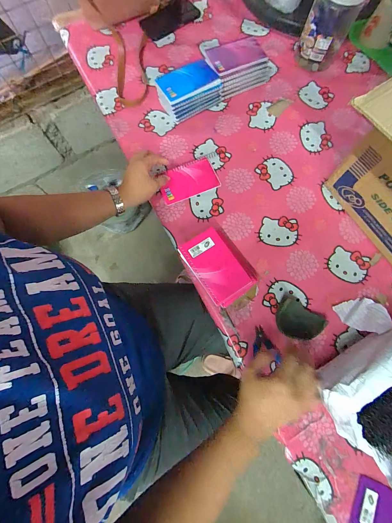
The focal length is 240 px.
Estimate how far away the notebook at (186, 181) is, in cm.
54.8
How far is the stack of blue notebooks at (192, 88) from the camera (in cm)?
57.6
